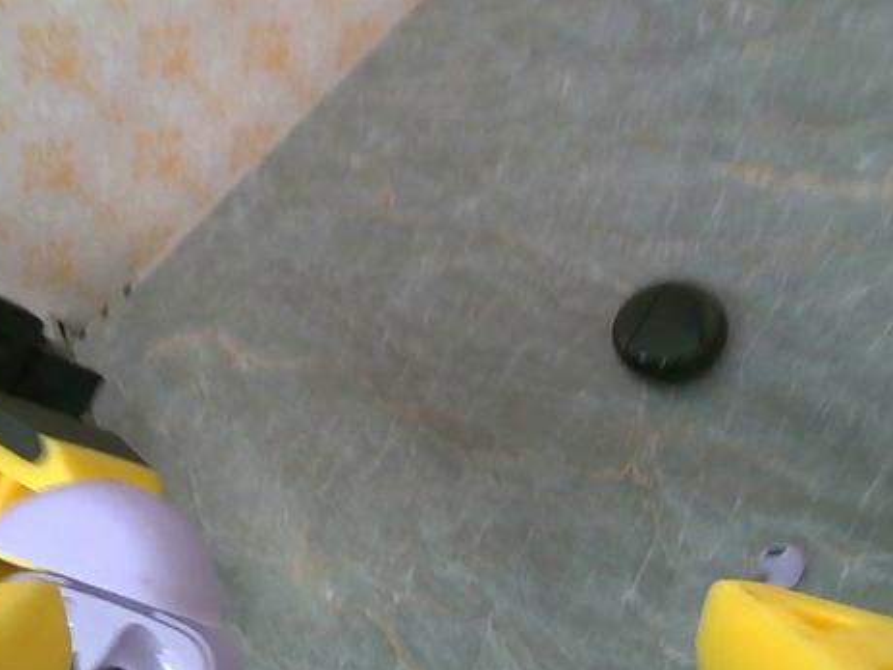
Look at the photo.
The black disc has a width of 4.8 centimeters.
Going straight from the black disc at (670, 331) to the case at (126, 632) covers 26.8 centimeters.
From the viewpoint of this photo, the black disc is 32.7 centimeters away.
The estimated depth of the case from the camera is 12.4 centimeters.
